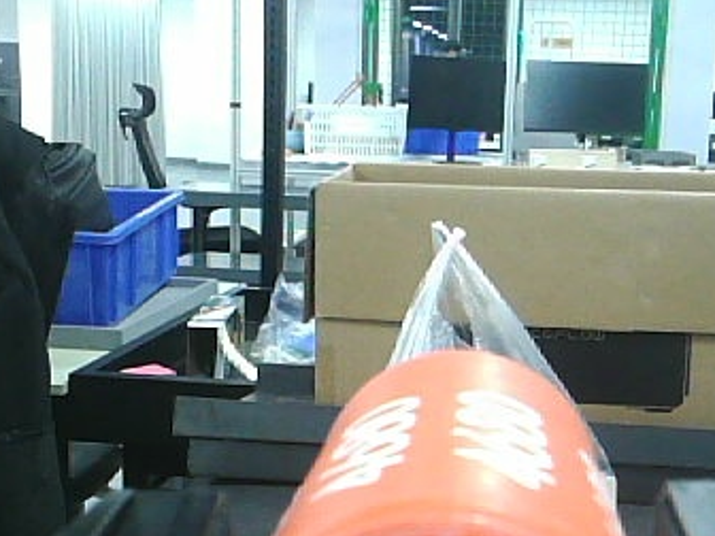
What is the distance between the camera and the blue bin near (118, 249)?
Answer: I'd estimate 158.7 centimeters.
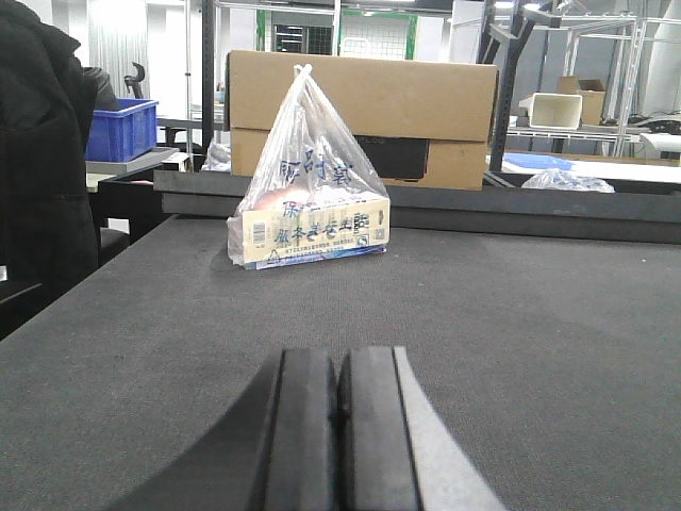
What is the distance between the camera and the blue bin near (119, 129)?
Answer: I'd estimate 140.4 centimeters.
